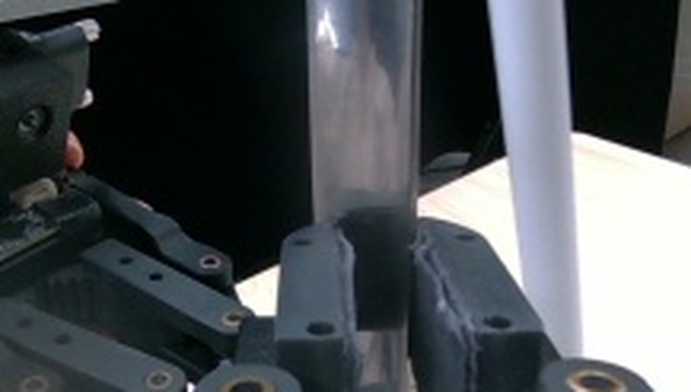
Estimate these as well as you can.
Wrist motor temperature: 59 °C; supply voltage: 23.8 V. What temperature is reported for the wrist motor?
59 °C
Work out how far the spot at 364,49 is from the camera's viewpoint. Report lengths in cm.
9.9 cm.
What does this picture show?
It shows dark gripper jaws around a clear, tube-like object, with a white pole and a pale wooden surface behind and a dark mechanical device at the left.
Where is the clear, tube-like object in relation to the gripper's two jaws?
The clear, tube-like object is between the two jaws.
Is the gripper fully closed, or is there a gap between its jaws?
The gripper is partly open, with a gap between its jaws.
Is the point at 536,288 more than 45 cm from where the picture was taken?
No.
